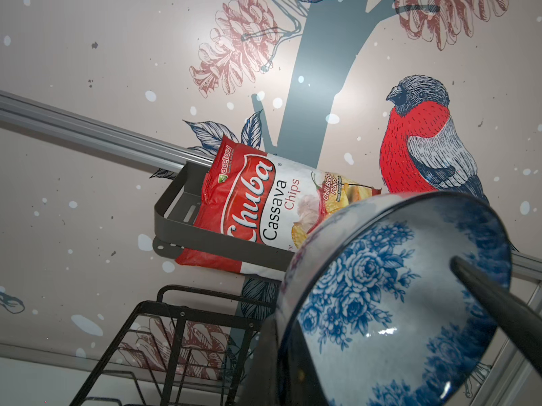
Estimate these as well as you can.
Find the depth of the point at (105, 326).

It's about 48.2 centimeters away.

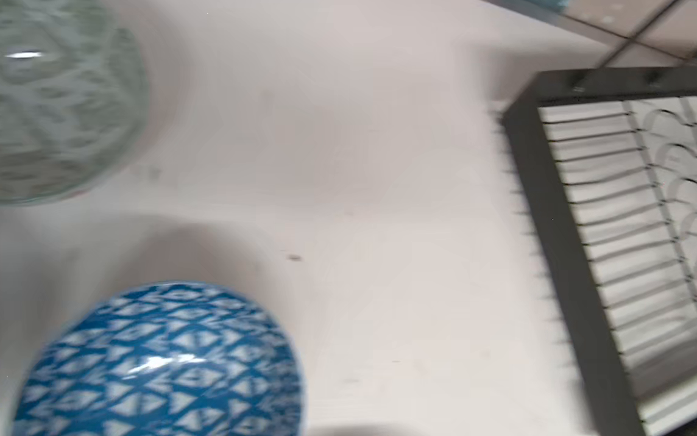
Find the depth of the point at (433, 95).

It's about 35.3 centimeters away.

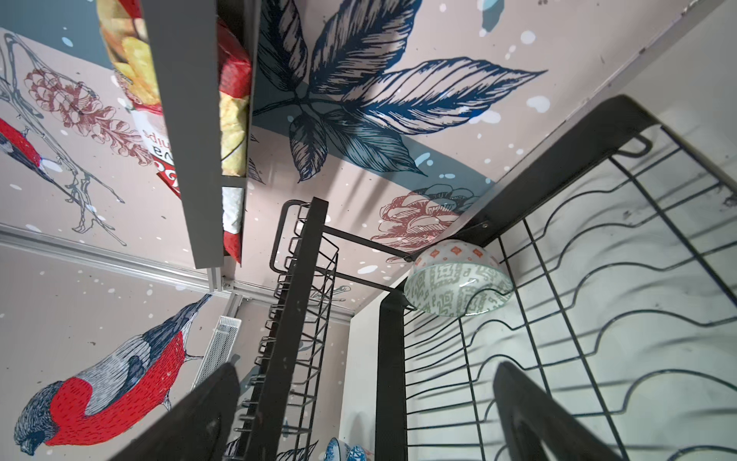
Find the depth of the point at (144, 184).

It's about 50.7 centimeters away.

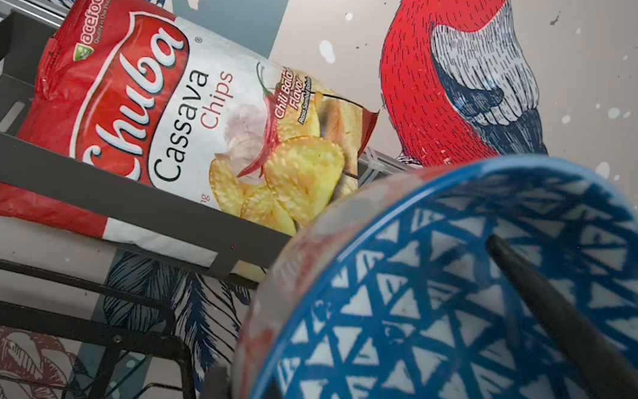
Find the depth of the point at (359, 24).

It's about 42.1 centimeters away.

